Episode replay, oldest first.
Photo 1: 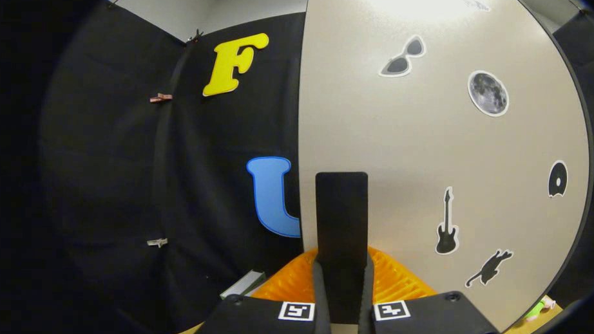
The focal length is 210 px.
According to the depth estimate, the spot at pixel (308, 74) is 16.6cm from the camera.
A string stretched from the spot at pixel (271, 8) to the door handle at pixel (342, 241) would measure 129.9cm.
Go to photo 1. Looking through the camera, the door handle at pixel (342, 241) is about 12.4cm away.
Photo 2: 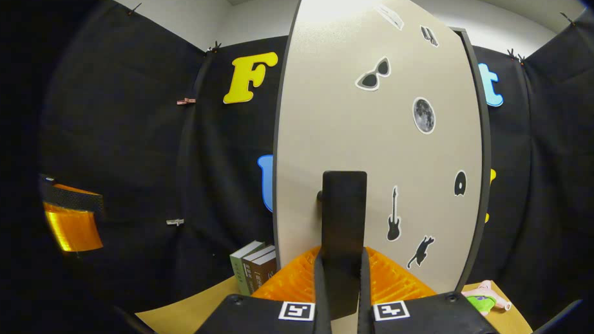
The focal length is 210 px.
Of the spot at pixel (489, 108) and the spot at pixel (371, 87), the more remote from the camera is the spot at pixel (489, 108).
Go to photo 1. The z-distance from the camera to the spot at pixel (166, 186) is 81.6cm.
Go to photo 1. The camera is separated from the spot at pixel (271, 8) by 84.2cm.
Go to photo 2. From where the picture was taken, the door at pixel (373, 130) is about 18.1cm away.
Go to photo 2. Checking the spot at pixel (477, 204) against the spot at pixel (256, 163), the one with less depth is the spot at pixel (477, 204).
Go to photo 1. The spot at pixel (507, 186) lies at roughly 10.6cm from the camera.
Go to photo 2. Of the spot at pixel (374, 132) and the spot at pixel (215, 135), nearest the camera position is the spot at pixel (374, 132).
